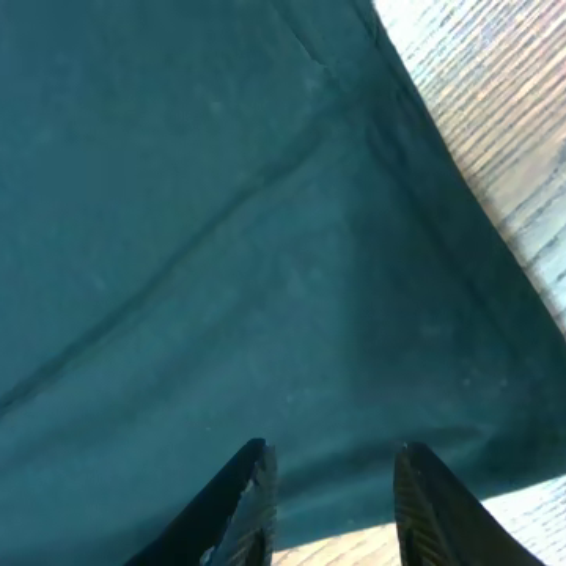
Prompt: Is 2.3 inches more than the distance from the fingertips to the hem at (433, 425)? (yes/no)
Response: no

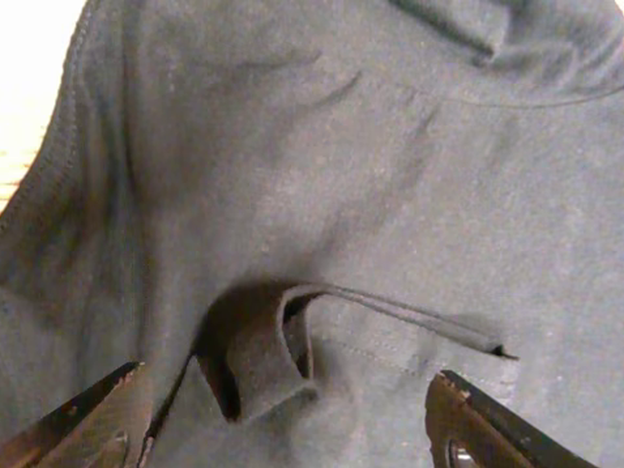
Prompt: Is 5 inches more than the distance from the fingertips to the raised tuck at (259, 353)? (yes/no)
Response: yes

